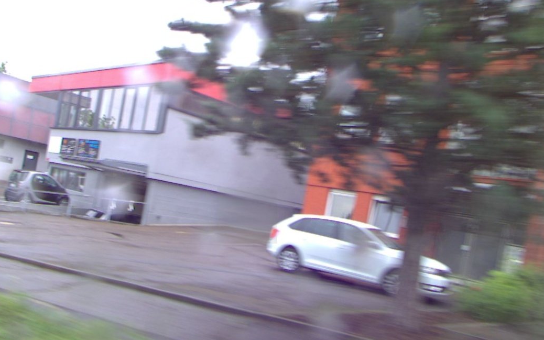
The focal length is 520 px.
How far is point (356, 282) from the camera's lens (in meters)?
12.8

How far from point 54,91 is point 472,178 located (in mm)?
25898

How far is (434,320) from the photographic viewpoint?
8.08 m

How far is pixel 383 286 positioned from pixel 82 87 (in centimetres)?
1849

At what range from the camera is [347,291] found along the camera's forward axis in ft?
37.5

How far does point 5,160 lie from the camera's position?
3299cm

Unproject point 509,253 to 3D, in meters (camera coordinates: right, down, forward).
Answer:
(6.58, 2.28, 14.86)

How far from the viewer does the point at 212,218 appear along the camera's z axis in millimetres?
22607

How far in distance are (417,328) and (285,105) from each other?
3.21 metres

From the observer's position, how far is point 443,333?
6673 mm

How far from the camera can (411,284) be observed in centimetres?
676

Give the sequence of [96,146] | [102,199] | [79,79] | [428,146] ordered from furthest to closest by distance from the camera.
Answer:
[79,79] → [96,146] → [102,199] → [428,146]

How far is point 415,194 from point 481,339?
215 centimetres

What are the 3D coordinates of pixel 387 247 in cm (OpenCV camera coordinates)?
(251, 165, 1153)

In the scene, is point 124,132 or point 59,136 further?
point 59,136

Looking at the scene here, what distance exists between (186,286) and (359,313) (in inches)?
105

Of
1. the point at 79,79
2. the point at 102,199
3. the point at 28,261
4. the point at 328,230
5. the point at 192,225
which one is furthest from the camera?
the point at 79,79

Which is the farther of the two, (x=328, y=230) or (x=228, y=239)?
(x=228, y=239)

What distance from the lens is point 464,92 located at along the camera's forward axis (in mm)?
4477

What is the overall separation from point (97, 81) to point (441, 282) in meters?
18.8

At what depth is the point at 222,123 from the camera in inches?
323

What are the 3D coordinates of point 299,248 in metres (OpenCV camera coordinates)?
(0.64, 1.81, 12.32)

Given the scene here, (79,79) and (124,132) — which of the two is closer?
(124,132)
